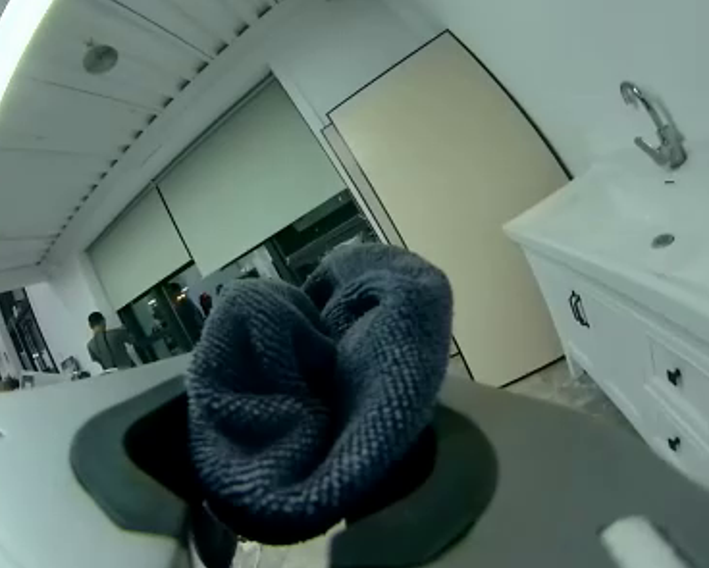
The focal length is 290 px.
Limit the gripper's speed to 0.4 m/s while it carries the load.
Q: How far is the spot at pixel (380, 16) from the spot at pixel (353, 176)? Answer in a sentence.
A: The spot at pixel (380, 16) and the spot at pixel (353, 176) sit about 1.26 m from each other.
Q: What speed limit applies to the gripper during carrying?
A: 0.4 m/s
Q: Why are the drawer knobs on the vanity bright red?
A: They aren't red; they're black.
Q: How far away does the cloth at (315, 386) sit from the point where this was shot? Answer in a sentence.
A: The estimated depth of the cloth at (315, 386) from the camera is 0.08 m.
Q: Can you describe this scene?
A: A crumpled dark blue-grey cloth is held up close to the camera in a bright white room with a sink vanity, partly lowered window blinds and a person in the background.
Q: Looking at this photo, what's the depth of the spot at pixel (407, 112)? Answer in a sentence.
A: Measured from the camera, the spot at pixel (407, 112) is 1.48 m away.
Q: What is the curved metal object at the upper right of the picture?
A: It is a shiny silver faucet.
